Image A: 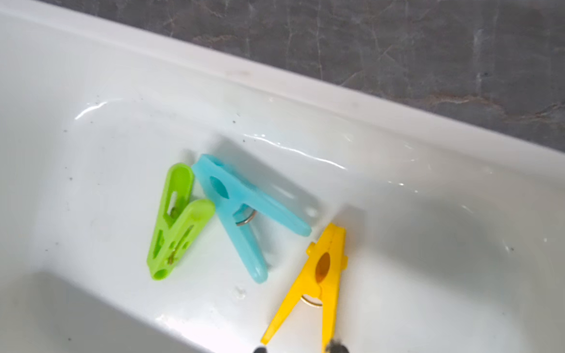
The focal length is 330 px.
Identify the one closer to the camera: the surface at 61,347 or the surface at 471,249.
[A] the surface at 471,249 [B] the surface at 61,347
A
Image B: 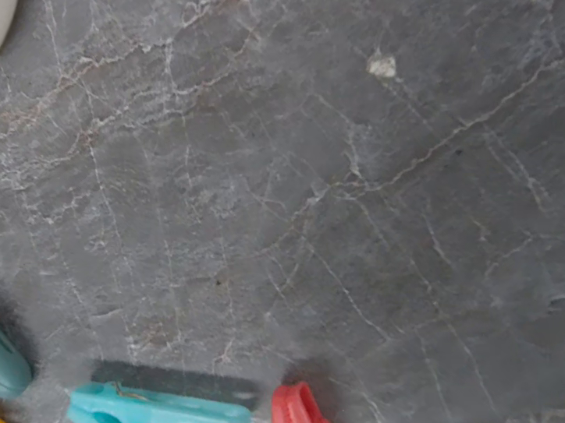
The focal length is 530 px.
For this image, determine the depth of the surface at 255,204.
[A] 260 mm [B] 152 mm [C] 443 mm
B
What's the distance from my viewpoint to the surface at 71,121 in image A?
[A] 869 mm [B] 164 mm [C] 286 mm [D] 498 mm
B
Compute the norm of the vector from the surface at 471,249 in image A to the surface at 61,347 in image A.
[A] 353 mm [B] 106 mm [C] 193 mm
C
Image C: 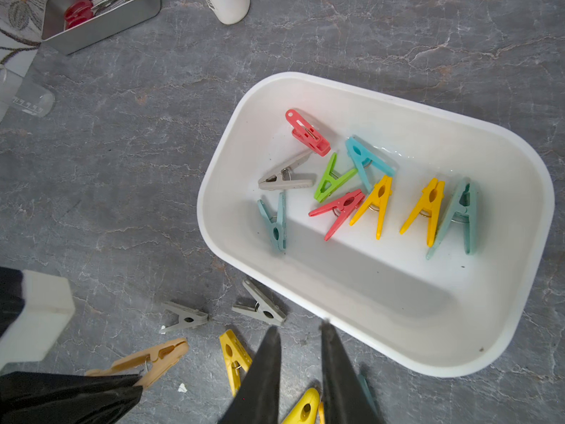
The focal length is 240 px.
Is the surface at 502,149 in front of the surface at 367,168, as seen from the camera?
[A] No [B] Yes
B
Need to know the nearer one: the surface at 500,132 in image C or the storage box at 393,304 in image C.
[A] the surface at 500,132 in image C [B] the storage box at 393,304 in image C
A
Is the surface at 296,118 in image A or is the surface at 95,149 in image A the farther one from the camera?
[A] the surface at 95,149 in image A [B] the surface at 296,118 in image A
A
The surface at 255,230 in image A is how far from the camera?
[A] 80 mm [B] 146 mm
B
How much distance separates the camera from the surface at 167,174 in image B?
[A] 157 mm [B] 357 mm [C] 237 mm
A
